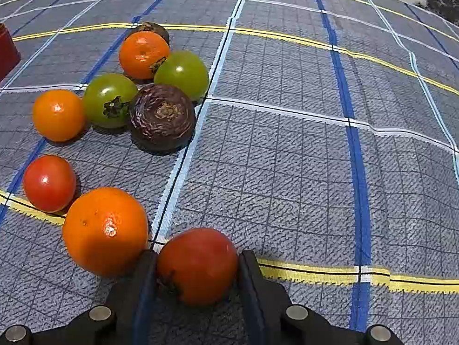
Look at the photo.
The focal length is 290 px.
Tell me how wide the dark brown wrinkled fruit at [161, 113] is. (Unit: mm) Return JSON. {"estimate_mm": 38}
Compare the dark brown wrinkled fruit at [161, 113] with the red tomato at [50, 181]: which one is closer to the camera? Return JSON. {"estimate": "red tomato"}
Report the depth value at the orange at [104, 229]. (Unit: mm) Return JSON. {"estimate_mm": 109}
